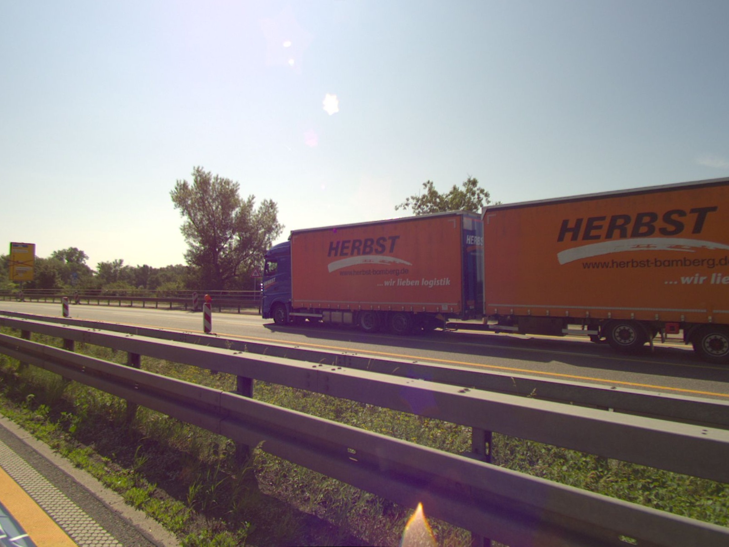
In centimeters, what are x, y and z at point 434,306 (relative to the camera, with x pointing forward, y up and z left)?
(1496, -103, -226)

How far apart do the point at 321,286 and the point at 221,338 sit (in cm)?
430

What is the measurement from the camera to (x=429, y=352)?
12786 mm

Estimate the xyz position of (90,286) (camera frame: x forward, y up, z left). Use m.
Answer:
(53.26, -1.51, 33.03)

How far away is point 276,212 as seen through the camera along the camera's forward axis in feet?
139

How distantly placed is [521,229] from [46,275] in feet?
216

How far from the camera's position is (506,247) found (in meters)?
14.0

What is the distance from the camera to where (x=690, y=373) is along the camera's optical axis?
10019 millimetres

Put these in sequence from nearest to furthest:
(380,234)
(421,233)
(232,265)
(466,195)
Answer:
(421,233)
(380,234)
(466,195)
(232,265)

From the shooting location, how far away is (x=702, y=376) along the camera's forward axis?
9727 mm

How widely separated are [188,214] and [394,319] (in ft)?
96.5

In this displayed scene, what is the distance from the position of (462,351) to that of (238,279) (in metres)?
32.2

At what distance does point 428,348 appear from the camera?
14036 mm

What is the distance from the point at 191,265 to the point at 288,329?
2308 centimetres

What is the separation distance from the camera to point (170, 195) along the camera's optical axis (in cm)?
4042

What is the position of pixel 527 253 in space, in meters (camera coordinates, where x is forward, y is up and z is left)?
(15.59, 0.65, -5.49)

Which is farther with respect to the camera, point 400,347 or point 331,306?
point 331,306

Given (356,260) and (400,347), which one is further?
(356,260)

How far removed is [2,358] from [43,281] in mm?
62742

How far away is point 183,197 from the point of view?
41.3m

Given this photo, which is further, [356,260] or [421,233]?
[356,260]

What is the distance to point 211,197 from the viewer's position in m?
39.3

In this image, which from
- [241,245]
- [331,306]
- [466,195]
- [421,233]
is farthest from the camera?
[241,245]
